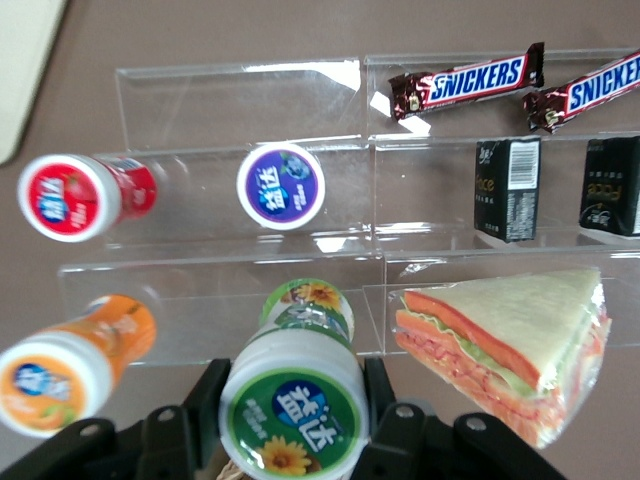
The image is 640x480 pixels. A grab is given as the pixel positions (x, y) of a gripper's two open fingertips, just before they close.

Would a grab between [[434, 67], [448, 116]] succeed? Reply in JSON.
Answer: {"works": true}

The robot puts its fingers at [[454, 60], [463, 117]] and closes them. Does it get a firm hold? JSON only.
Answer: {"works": true}

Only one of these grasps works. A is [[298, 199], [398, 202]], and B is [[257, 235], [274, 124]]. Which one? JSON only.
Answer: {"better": "B", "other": "finger_hits_object"}

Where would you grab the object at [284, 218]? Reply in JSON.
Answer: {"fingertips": [[261, 134], [306, 235]]}

